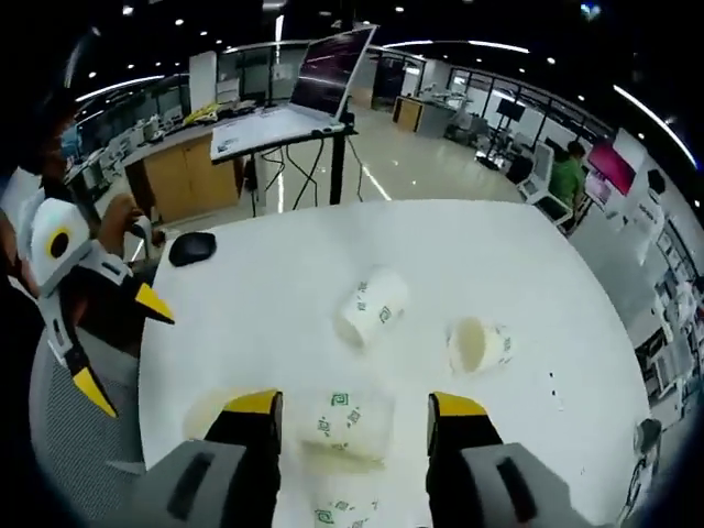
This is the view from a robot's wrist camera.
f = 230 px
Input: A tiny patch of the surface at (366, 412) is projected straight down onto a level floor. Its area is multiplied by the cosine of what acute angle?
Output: 11°
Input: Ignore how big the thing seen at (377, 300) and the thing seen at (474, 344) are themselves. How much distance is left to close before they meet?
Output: 7.4 centimeters
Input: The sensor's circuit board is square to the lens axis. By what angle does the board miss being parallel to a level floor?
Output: 43°
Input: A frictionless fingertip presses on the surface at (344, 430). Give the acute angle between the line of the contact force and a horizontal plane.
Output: 65°
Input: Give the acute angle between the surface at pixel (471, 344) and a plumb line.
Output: 6°
